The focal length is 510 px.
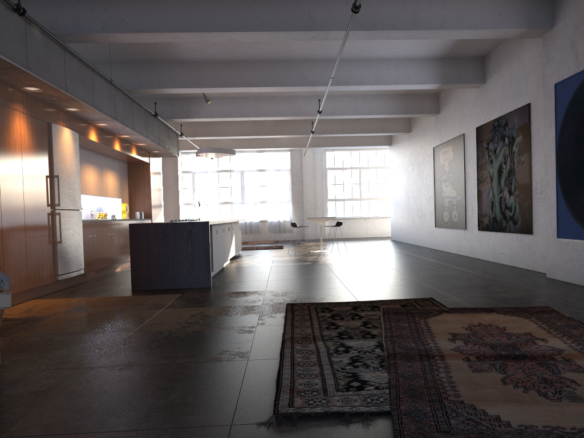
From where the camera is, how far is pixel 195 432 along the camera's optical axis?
7.76 ft

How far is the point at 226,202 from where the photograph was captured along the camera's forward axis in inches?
828

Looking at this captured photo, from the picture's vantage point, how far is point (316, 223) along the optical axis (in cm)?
2117

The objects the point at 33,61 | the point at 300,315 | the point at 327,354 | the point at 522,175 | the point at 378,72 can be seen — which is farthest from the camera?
the point at 378,72

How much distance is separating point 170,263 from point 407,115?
7.88 meters

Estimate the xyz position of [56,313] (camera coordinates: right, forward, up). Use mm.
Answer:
(-2828, 5564, -924)

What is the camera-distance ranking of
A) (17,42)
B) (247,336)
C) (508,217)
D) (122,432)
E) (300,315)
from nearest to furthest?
(122,432), (247,336), (300,315), (17,42), (508,217)

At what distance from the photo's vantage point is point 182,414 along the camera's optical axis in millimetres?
2578

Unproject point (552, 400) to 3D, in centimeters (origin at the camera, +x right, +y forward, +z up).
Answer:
(121, 256, -86)

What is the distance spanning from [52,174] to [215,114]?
18.8 feet

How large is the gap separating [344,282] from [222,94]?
6.77 meters

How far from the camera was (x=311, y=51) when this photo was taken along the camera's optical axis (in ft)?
30.0

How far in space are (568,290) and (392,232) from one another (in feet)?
41.7

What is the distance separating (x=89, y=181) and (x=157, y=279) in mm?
3946

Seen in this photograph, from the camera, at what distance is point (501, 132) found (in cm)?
920

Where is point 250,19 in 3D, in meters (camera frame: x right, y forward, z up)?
(-0.85, 6.72, 2.81)

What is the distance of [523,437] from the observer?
214 cm

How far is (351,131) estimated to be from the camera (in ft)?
51.0

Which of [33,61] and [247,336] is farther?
[33,61]

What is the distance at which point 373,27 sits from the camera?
6.82 meters

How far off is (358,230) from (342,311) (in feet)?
53.9

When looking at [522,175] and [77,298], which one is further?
[522,175]

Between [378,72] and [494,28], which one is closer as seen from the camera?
[494,28]
